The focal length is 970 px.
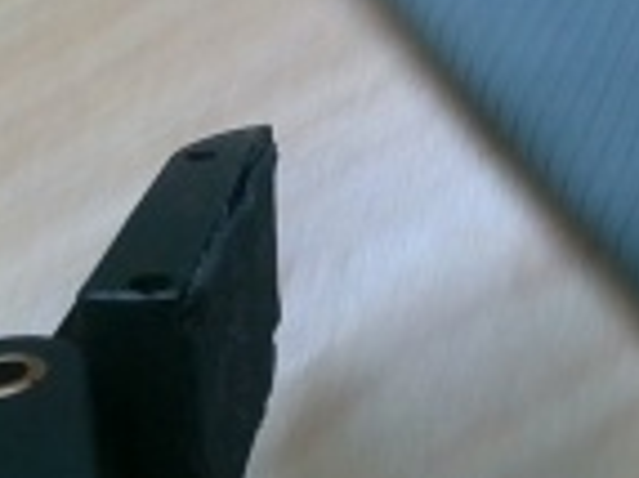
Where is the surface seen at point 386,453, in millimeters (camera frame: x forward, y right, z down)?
(119, 8, 26)

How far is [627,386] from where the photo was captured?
0.391 ft

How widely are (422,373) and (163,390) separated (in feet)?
0.18

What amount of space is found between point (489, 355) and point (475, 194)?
0.02 metres

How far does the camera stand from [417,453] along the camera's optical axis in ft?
0.39

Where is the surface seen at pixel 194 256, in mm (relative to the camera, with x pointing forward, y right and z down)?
(76, -9, 1)

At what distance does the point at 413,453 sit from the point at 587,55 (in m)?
0.06

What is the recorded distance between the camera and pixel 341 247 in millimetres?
131

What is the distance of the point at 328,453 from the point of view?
0.12 metres

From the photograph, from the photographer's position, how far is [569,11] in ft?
0.47

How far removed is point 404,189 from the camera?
13.4cm

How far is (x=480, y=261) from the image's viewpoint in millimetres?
128

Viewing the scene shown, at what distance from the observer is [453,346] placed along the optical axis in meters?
0.12

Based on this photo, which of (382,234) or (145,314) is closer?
(145,314)

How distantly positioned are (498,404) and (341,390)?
0.02 metres

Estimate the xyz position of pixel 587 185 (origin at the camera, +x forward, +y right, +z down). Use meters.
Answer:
(0.130, 0.037, -0.007)

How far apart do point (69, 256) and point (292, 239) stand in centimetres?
3.0

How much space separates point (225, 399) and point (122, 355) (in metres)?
0.01

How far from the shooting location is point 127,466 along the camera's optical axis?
74 millimetres
